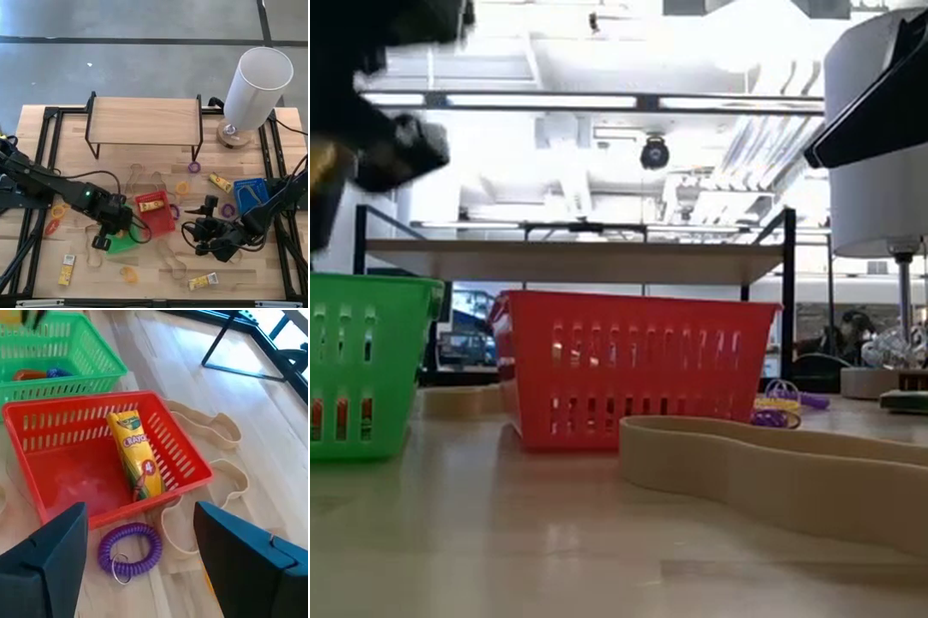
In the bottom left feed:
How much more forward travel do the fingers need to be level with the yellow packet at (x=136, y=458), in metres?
0.145 m
